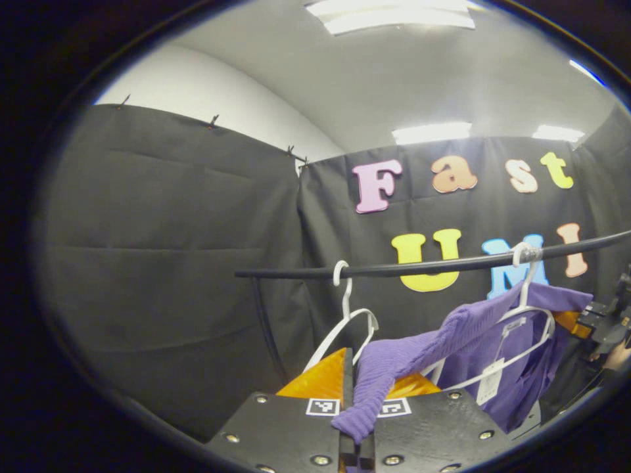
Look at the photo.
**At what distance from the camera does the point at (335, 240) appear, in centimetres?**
Its depth is about 122.0 centimetres.

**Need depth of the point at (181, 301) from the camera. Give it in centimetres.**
Its depth is about 65.3 centimetres.

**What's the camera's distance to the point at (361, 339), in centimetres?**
Around 94.5 centimetres.

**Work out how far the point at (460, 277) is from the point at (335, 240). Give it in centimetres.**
That's roughly 72.5 centimetres.

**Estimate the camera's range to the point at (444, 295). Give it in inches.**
The depth is 31.6 inches.

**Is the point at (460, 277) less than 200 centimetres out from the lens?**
yes

